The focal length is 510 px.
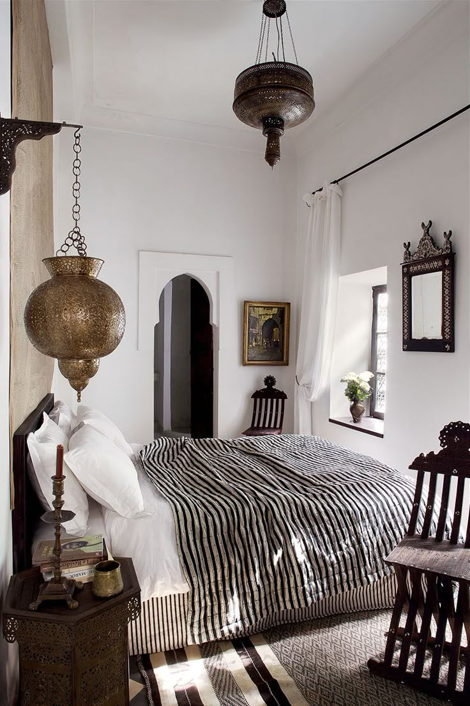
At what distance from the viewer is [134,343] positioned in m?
5.59

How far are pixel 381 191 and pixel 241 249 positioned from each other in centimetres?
193

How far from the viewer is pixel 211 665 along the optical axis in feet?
7.64

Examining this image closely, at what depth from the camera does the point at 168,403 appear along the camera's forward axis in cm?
800

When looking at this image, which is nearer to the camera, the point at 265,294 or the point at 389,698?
the point at 389,698

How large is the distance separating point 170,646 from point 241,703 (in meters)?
0.44

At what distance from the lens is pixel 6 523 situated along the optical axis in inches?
72.6

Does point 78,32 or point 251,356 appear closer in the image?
point 78,32

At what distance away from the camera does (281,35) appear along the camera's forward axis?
3.98 m

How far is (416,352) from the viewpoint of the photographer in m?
4.04

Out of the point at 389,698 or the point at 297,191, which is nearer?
the point at 389,698

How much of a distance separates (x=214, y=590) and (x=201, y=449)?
152cm

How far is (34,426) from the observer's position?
2.37 m

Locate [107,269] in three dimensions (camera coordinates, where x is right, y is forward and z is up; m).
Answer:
(-1.37, 5.49, 0.89)

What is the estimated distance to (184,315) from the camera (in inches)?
323

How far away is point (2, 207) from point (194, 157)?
14.4 ft

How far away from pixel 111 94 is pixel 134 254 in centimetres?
156

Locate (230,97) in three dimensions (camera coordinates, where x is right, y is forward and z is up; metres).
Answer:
(-0.05, 5.00, 2.50)

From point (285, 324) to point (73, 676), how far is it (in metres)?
4.90

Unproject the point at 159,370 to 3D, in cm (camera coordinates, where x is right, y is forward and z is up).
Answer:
(-118, 803, -28)

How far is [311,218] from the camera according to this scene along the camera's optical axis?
552cm

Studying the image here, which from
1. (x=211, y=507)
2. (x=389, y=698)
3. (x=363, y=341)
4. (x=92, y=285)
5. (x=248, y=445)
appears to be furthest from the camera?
(x=363, y=341)

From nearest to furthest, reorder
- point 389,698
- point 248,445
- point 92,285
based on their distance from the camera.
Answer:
point 92,285 → point 389,698 → point 248,445
